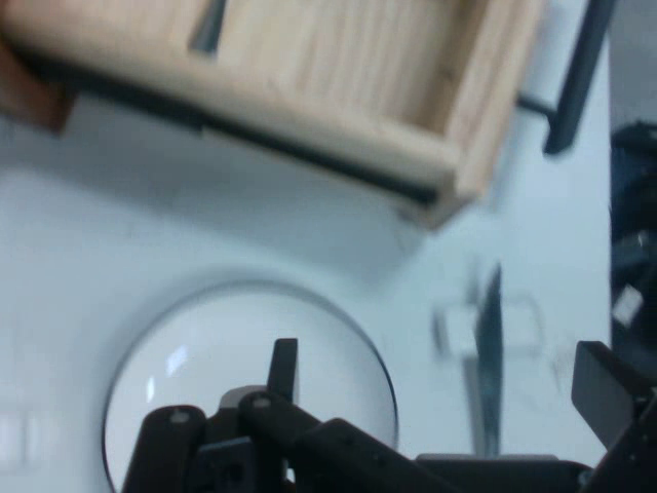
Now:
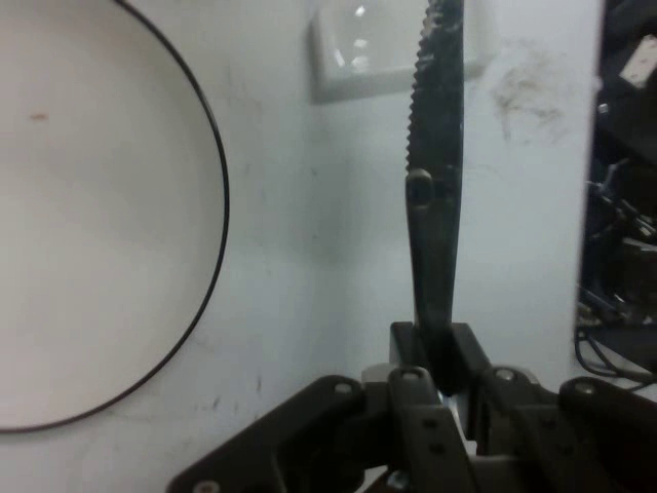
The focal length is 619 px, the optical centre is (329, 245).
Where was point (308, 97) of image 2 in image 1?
[434, 362]
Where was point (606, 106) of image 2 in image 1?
hidden
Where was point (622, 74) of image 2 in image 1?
[614, 315]
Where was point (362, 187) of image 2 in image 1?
[470, 422]
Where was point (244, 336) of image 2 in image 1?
out of view
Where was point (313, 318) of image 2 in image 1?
out of view
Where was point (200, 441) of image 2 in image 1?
out of view
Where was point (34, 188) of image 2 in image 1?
hidden
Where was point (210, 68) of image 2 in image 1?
[375, 344]
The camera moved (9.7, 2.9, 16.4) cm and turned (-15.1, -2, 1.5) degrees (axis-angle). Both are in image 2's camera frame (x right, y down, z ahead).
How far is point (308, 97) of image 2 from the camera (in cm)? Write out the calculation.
Match in image 1: (434, 362)
Lens distortion: small
With the camera's turn undone = (434, 362) rotated by (15.1, 2, -1.5) degrees = (456, 195)
Disparity in x = 456 - 308 = 148 px
Pixels from centre = 456 - 329 = 127 px
Depth = (focal length × move right - pixels from centre × move ahead) / disparity = (619 × 9.7 - 127 × 16.4) / 148 = (6004.3 - 2082.8) / 148 = 3921.5 / 148 = 26.5 cm
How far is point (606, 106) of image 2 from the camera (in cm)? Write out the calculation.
Match in image 1: hidden, so can't triangulate
Depth by eye ≈ 56.0 cm
